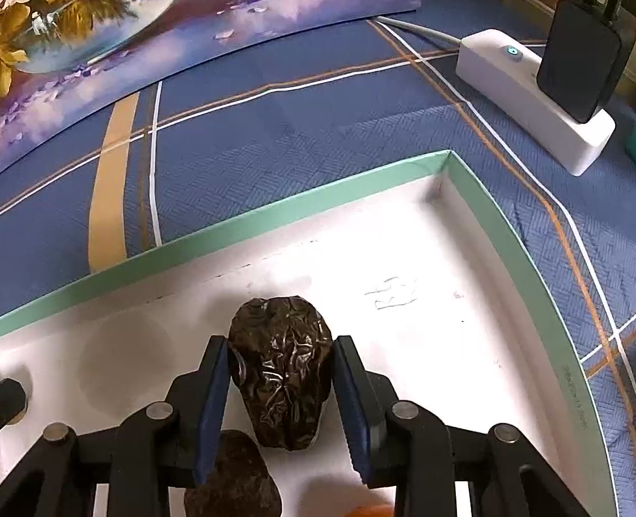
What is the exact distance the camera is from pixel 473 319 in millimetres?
134

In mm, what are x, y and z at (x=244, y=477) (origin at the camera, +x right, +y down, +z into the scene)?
(-21, 68, 90)

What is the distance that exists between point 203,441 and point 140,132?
0.711ft

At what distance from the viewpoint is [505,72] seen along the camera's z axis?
0.172 meters

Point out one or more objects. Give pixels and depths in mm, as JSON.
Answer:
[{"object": "white green-rimmed tray", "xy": [190, 242], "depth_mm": 134}, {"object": "blue plaid cloth", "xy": [279, 132], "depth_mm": 193}, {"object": "wrinkled dark-brown fruit", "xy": [282, 379], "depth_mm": 101}]

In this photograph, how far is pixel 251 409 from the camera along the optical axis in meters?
0.103

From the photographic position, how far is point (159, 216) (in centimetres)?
16.7

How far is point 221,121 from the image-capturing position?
20.3 cm

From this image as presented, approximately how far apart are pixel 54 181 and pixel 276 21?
220mm

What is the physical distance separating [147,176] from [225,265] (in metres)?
0.085

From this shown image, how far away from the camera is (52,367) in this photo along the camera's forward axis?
0.458 ft

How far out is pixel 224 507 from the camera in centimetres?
8.4

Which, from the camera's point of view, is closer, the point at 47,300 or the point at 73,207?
the point at 47,300

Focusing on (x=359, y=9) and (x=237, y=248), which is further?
(x=359, y=9)

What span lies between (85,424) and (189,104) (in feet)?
0.704

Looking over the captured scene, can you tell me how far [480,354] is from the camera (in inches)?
5.01

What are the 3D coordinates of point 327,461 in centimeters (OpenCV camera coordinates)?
(0.5, 7.6, 11.6)

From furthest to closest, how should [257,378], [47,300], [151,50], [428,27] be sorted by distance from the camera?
[428,27] → [151,50] → [47,300] → [257,378]
